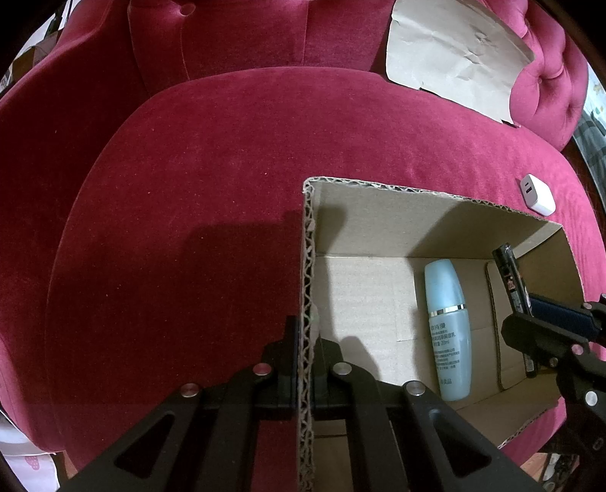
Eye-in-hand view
Tell me the distance between the camera and point column 249, row 154. Tell me briefly.
7.3 in or so.
Estimate, in the real 3D scene, the distance from point column 359, row 408 to point column 222, row 82. Answer in a sentence.
That's roughly 14.2 in.
Give the depth of point column 359, row 408 relative to the camera. Tell me briefly.
Estimated at 2.3 in.
please estimate depth for point column 222, row 82
Answer in a sentence.
Its depth is about 9.9 in.
Compute the depth of point column 117, row 372 in camera coordinates. Tell me briefly.
Close to 4.1 in.
